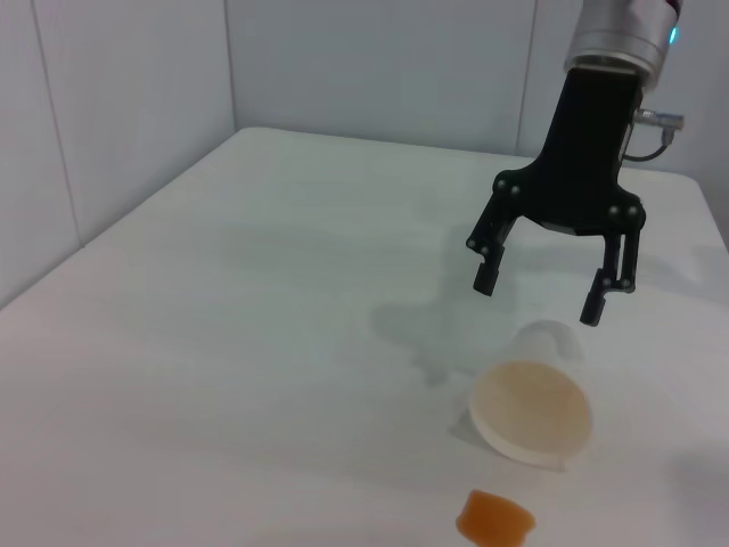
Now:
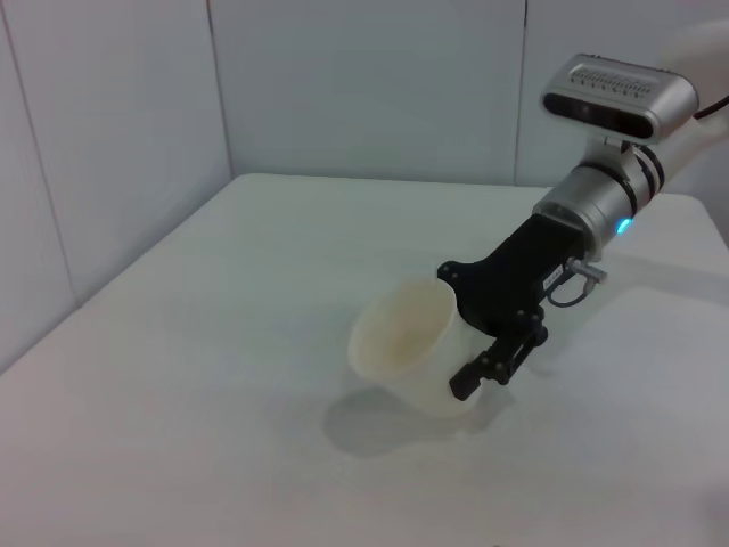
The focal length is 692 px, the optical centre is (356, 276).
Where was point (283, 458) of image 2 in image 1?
[278, 399]
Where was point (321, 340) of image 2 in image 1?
[319, 291]
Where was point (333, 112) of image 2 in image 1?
[340, 69]
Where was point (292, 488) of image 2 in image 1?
[286, 426]
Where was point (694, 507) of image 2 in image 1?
[666, 464]
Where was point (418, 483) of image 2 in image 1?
[406, 428]
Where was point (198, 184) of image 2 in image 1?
[203, 133]
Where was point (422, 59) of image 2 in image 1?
[432, 21]
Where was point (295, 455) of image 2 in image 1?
[290, 396]
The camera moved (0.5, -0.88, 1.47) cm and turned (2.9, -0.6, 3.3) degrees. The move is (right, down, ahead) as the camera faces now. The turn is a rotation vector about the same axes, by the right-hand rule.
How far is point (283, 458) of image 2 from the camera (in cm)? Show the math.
Same point in image 1: (278, 399)
Lens distortion: small
Without the rotation = (278, 399) rotated by (-2.9, 0.6, -3.3) degrees = (293, 439)
Shift in y = 439 - 458 = -19 px
Pixels from centre = 439 - 276 = 163 px
Depth = (focal length * move down - pixels from centre * move ahead) / shift = (692 * (-0.88) - 163 * 1.47) / (-19) = (-608.96 - 239.61) / (-19) = -848.57 / (-19) = 44.7 cm
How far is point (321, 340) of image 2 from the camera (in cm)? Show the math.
Same point in image 1: (319, 291)
Lens distortion: small
Without the rotation = (319, 291) rotated by (-2.9, 0.6, -3.3) degrees = (328, 328)
Shift in y = 328 - 340 = -12 px
Pixels from centre = 328 - 276 = 52 px
Depth = (focal length * move down - pixels from centre * move ahead) / shift = (692 * (-0.88) - 52 * 1.47) / (-12) = (-608.96 - 76.44) / (-12) = -685.4 / (-12) = 57.1 cm
